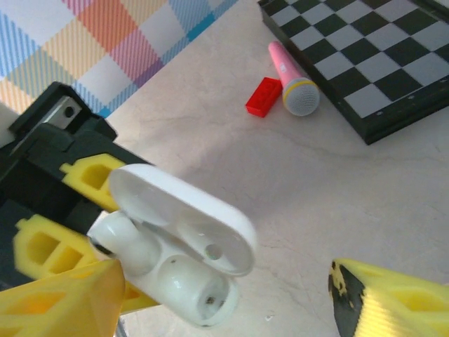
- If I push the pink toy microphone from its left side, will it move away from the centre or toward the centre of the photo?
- Away from the centre.
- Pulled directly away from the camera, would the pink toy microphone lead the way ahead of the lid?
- Yes.
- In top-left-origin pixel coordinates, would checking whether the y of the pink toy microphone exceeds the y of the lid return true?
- No.
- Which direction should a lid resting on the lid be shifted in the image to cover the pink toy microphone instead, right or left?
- Right.
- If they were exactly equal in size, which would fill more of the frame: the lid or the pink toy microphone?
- The lid.
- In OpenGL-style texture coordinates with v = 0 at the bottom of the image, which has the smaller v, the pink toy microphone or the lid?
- The lid.
